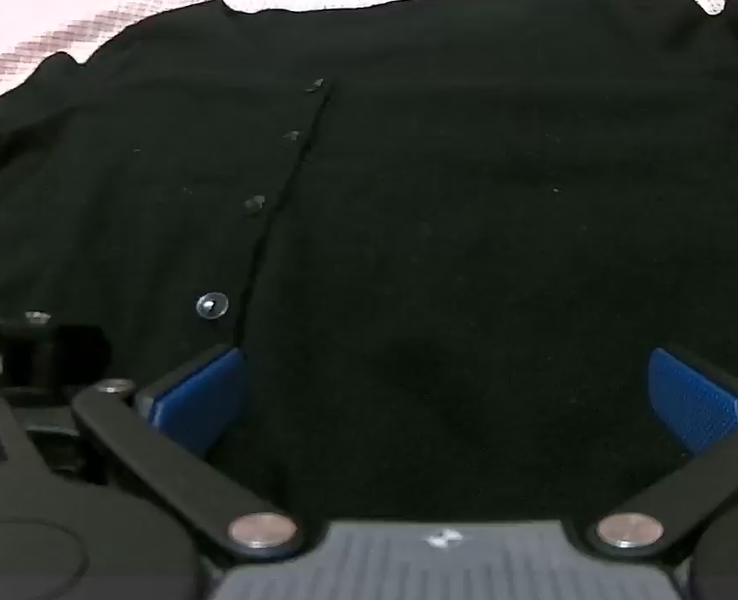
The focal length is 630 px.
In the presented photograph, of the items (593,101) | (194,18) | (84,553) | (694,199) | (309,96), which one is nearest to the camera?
(84,553)

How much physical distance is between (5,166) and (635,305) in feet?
1.18

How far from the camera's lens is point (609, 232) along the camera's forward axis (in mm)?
215

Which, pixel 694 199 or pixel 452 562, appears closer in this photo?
pixel 452 562

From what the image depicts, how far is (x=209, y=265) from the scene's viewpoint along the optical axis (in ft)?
0.80

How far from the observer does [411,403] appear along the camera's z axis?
18.4 cm

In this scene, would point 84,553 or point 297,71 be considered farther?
point 297,71

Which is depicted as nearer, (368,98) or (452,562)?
(452,562)

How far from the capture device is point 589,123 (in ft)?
0.86

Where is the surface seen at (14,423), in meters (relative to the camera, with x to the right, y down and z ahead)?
(-0.050, 0.019, 0.078)

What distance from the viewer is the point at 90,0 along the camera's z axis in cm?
60.0

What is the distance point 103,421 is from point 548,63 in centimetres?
29.0

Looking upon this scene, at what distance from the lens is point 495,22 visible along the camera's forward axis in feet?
1.16

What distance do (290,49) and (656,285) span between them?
279mm

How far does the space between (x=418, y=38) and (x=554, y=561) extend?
0.35m

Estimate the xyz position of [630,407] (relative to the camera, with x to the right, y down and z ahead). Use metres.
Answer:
(0.074, 0.033, 0.169)

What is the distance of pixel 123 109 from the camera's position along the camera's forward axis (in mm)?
359

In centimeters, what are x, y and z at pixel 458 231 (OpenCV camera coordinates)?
(3.3, -2.5, 23.1)

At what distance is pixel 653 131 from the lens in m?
0.25

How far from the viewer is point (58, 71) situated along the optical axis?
0.42m

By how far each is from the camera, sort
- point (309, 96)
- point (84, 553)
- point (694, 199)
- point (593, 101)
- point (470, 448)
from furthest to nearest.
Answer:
point (309, 96), point (593, 101), point (694, 199), point (470, 448), point (84, 553)

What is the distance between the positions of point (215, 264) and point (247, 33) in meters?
0.24

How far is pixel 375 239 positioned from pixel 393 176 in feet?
0.13
